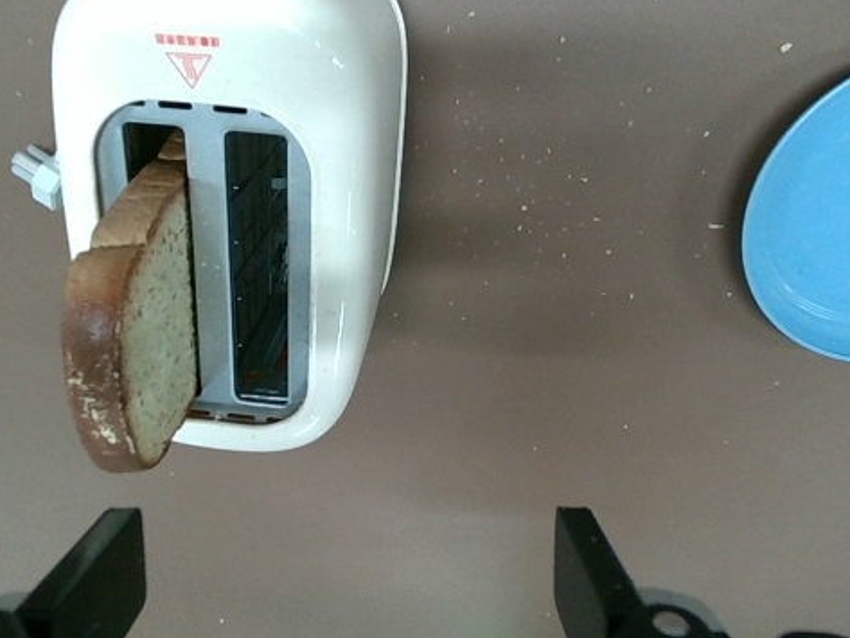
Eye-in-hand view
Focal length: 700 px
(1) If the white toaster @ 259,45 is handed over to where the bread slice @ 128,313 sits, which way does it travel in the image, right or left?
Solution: Left.
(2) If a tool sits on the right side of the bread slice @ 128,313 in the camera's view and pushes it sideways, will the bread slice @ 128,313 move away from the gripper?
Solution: Yes.
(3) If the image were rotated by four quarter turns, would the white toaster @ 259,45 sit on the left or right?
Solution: Left.
